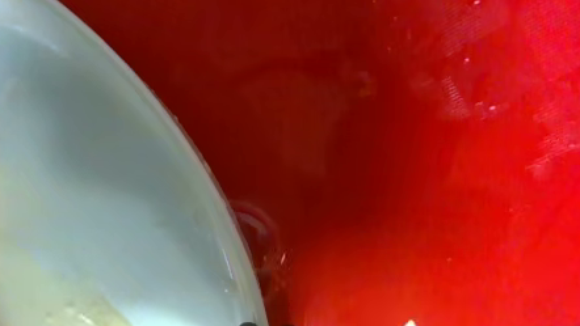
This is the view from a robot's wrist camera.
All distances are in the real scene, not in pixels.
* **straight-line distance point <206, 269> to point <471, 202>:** 60 mm
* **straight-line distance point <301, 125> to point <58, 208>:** 63 mm
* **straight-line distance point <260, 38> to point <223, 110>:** 16 mm
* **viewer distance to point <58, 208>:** 101 mm
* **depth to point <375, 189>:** 88 mm
